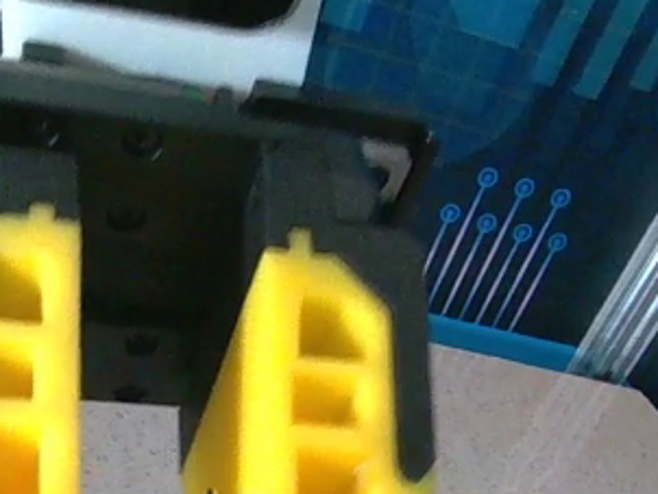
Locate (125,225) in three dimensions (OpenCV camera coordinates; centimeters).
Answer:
(-3.5, -0.4, 14.4)

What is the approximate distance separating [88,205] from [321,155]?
3.9 cm

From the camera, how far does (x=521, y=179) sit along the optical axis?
0.791 meters

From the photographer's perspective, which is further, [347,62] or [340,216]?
[347,62]

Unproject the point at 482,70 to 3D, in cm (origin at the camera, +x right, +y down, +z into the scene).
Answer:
(12.2, -14.1, 73.9)

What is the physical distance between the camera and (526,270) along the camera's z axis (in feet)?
2.737

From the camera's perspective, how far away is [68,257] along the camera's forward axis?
0.113 meters

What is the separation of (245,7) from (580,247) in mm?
758

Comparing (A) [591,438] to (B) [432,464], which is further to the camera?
(A) [591,438]

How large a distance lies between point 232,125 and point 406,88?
0.604 metres

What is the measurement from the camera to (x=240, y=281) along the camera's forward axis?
13.9cm

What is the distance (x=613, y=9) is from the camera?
2.434ft

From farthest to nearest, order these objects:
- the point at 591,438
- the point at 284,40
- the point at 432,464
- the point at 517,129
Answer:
the point at 517,129
the point at 591,438
the point at 284,40
the point at 432,464

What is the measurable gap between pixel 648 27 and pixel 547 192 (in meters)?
0.150

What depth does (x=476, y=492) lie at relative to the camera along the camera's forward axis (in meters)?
0.554

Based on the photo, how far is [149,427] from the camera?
483 millimetres

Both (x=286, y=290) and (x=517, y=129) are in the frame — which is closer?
(x=286, y=290)

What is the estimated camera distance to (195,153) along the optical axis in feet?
0.451

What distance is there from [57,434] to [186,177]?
53 mm

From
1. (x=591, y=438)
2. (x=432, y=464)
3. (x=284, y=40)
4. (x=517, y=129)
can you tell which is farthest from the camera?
(x=517, y=129)

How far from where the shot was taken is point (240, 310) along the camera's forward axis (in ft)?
0.443

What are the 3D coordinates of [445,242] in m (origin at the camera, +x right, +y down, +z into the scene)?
(0.103, -0.002, 0.801)

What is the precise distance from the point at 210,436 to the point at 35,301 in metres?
0.041
